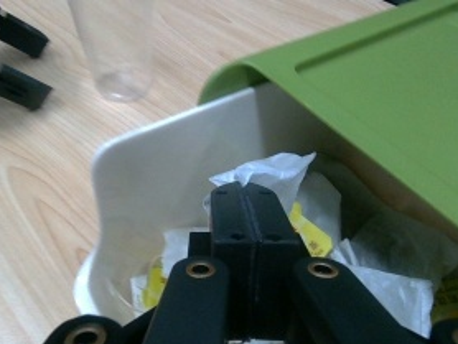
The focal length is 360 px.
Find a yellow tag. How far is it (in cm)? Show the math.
Location: (317, 241)
Endpoints: (289, 213), (327, 253)
Size in pixels = √((327 - 289)² + (253 - 213)²) = 55 px
Real size ≈ 2.2 cm
Distance = focal length · real size / size in pixels = 360 · 2.2 / 55 = 14.4 cm
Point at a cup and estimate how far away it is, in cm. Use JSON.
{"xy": [112, 20], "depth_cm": 24.3}
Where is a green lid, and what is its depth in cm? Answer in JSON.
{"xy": [424, 79], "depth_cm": 12.5}
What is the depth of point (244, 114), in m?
0.14
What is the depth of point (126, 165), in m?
0.12
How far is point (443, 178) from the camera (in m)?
0.10
